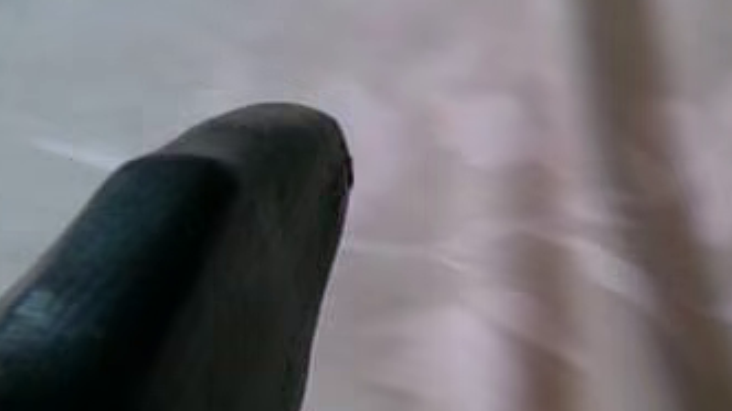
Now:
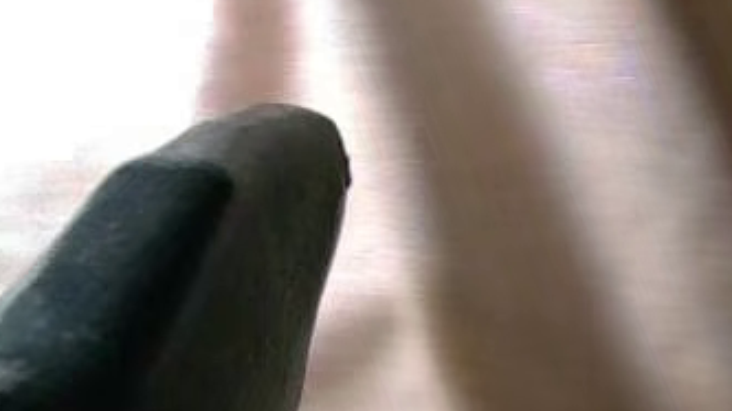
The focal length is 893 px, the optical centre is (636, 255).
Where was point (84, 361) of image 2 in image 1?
on the gripper
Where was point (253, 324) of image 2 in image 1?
on the gripper
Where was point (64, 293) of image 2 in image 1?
on the gripper
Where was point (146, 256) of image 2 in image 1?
on the gripper
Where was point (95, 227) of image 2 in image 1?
on the gripper
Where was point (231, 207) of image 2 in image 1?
on the gripper
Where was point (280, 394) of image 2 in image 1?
on the gripper
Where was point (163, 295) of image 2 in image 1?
on the gripper
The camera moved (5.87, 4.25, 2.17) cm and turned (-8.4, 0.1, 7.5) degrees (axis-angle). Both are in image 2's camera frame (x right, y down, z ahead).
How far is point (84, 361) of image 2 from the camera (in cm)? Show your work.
Match in image 1: it moves with the camera, so can't triangulate
Depth by eye ≈ 5.6 cm
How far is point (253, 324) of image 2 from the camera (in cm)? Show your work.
Match in image 1: it moves with the camera, so can't triangulate
Depth by eye ≈ 7.3 cm
